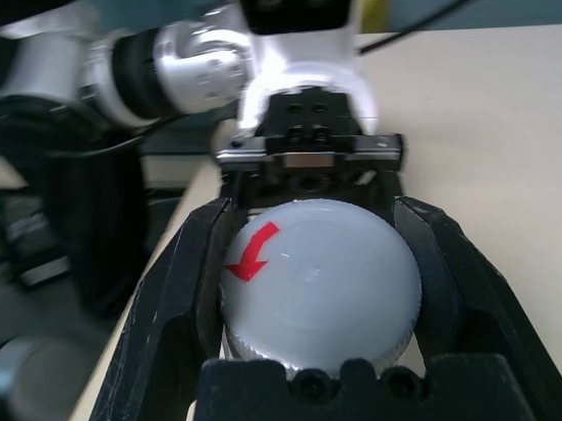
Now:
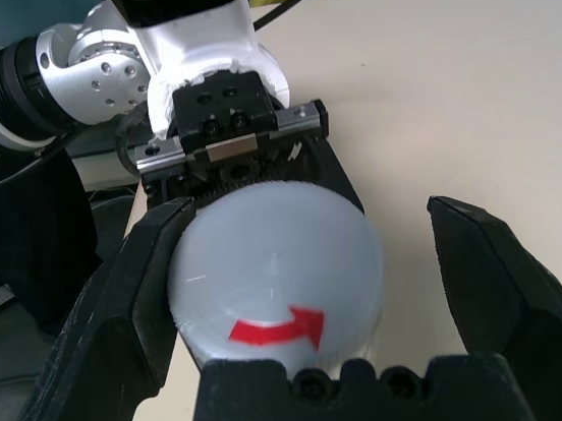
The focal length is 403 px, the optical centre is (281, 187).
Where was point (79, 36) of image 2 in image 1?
[197, 32]
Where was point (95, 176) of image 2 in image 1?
[159, 174]
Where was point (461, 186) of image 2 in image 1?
[537, 245]
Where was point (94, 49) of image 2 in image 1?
[211, 45]
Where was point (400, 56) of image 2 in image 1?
[487, 105]
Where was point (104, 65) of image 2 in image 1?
[215, 61]
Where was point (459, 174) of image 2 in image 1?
[536, 232]
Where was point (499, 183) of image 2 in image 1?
out of view
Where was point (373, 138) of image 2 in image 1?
[448, 181]
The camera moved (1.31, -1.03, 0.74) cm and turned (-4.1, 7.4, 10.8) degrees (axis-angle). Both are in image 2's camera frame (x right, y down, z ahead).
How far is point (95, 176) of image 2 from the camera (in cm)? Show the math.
Match in image 1: (159, 174)
Lens distortion: small
Corrected for the turn = (159, 174) rotated by (4.1, -7.4, -10.8) degrees = (96, 173)
Parallax in y = 173 - 176 = -3 px, too small to triangulate
Depth by eye ≈ 142.6 cm
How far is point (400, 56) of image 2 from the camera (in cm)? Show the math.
Match in image 1: (487, 105)
Lens distortion: small
Corrected for the turn = (487, 105) rotated by (4.1, -7.4, -10.8) degrees = (408, 48)
Parallax in x = 408 - 400 = 8 px, too small to triangulate
Depth by eye ≈ 44.5 cm
